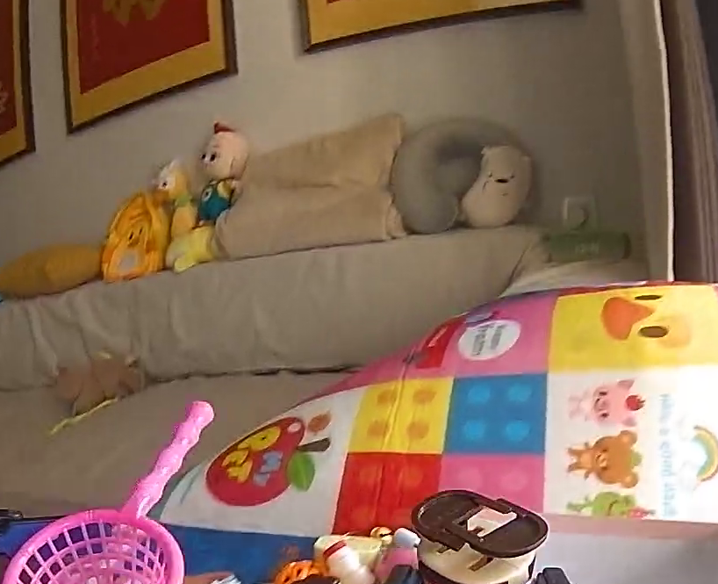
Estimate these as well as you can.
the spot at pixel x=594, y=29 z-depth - 4.5 feet.
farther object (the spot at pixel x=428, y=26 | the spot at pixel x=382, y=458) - The spot at pixel x=428, y=26.
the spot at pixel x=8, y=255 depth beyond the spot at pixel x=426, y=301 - 2.9 feet.
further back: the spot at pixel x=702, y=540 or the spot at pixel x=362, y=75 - The spot at pixel x=362, y=75.
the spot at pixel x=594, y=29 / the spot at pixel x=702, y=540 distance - 4.3 feet.
